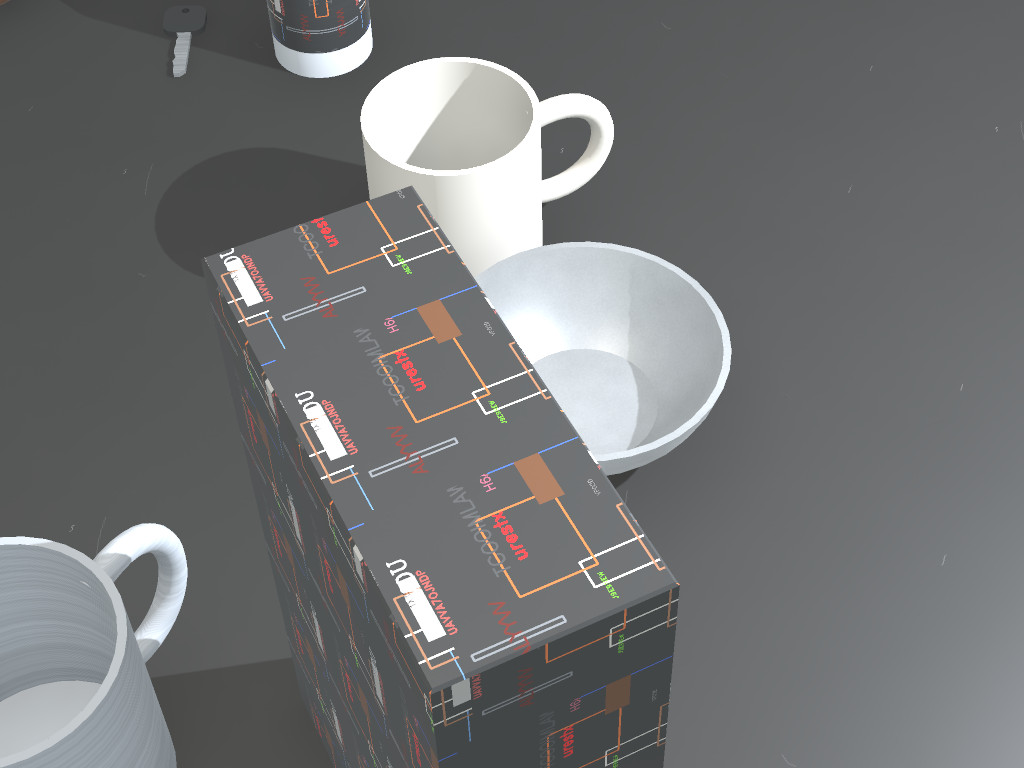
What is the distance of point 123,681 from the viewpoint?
0.524 metres

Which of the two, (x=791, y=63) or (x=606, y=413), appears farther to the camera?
(x=791, y=63)

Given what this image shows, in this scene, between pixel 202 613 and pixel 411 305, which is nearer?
pixel 411 305

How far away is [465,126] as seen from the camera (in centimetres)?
74.8

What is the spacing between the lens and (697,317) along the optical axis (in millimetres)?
685

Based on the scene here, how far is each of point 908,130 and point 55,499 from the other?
420 millimetres

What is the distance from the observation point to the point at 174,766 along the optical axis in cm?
59.0

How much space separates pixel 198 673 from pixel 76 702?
0.143 ft

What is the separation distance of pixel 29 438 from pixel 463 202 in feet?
0.655

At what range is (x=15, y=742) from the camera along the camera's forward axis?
0.599 meters

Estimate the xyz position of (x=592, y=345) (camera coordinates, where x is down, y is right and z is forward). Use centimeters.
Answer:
(-1.6, 3.3, 71.1)

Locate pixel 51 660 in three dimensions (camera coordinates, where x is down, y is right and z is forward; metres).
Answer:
(0.097, -0.162, 0.604)

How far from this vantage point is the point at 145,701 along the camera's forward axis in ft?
1.801

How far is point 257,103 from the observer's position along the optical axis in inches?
32.44

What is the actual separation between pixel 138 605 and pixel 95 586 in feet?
0.298

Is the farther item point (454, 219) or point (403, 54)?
point (403, 54)

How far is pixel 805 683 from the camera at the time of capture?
0.611m

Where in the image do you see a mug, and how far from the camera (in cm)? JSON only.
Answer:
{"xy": [77, 652], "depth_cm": 59.9}
